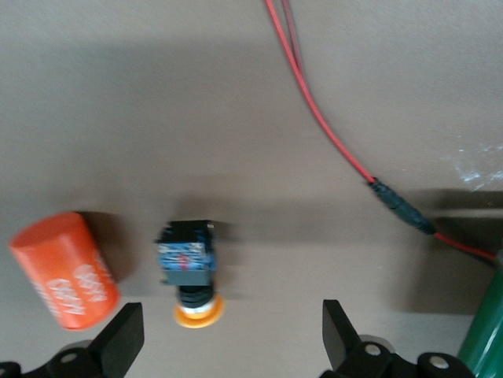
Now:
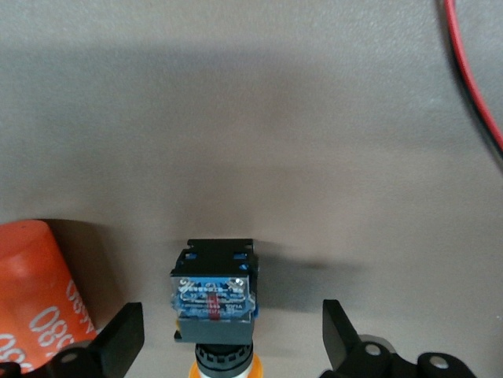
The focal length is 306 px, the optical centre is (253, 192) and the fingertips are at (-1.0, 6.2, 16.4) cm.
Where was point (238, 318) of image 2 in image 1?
[199, 268]
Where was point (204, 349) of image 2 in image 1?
[181, 289]
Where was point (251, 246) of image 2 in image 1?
[206, 224]
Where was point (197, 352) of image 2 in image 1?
[177, 291]
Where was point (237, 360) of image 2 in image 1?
[202, 296]
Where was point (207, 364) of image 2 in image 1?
[184, 298]
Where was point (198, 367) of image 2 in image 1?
[179, 302]
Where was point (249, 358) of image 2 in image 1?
[210, 295]
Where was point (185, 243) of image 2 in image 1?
[165, 223]
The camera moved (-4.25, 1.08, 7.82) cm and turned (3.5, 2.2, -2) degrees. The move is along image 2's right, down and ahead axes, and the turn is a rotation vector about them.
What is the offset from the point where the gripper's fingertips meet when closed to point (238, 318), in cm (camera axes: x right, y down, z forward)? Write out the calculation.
Match in image 1: (199, 268)
Lens distortion: small
Corrected for the turn = (199, 268) rotated by (-3.5, -2.2, 2) degrees = (183, 287)
Shift in x = 183 − 238 = -55 px
Pixels from centre = 183 − 253 = -70 px
Depth = (focal length × move right − pixels from centre × move ahead) / shift = (306 × (-4.25) − (-70) × 7.82) / (-55) = (-1300.5 − (-547.4)) / (-55) = -753.1 / (-55) = 13.7 cm
Right of the camera = (x − centre x) × depth / focal length = (238 − 253) × 13.7 / 306 = -0.7 cm
Down from the camera = (y − centre y) × depth / focal length = (318 − 192) × 13.7 / 306 = 5.6 cm
Offset = (right, down, depth) − fingertips = (-0.7, 5.6, 13.7) − (-1.0, 6.2, 16.4) = (0.3, -0.6, -2.7) cm
Between the fingers? maybe
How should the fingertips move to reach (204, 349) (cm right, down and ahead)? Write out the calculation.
Match in image 1: (181, 289)
Lens distortion: small
Corrected for the turn = (181, 289) rotated by (-3.5, -2.2, 2) degrees = (163, 308)
Shift in x = 163 − 204 = -41 px
Pixels from centre = 163 − 253 = -90 px
Depth = (focal length × move right − pixels from centre × move ahead) / shift = (306 × (-4.25) − (-90) × 7.82) / (-41) = (-1300.5 − (-703.8)) / (-41) = -596.7 / (-41) = 14.6 cm
Right of the camera = (x − centre x) × depth / focal length = (204 − 253) × 14.6 / 306 = -2.3 cm
Down from the camera = (y − centre y) × depth / focal length = (349 − 192) × 14.6 / 306 = 7.5 cm
Offset = (right, down, depth) − fingertips = (-2.3, 7.5, 14.6) − (-1.0, 6.2, 16.4) = (-1.3, 1.3, -1.8) cm
Between the fingers? maybe
